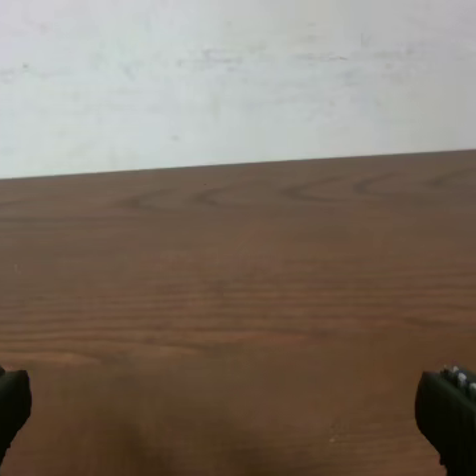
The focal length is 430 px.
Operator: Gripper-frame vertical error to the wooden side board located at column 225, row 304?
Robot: Down 5.5 inches.
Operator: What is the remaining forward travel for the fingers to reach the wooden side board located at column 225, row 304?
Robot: 9.2 inches.
